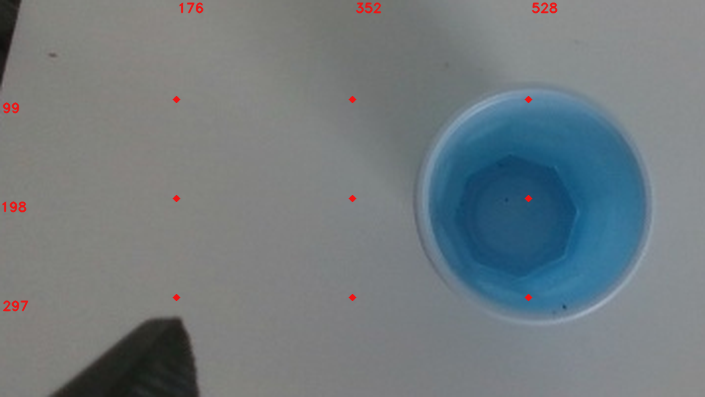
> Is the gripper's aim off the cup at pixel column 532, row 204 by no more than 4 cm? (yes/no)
no
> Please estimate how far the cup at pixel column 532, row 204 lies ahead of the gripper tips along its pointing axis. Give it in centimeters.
21.6
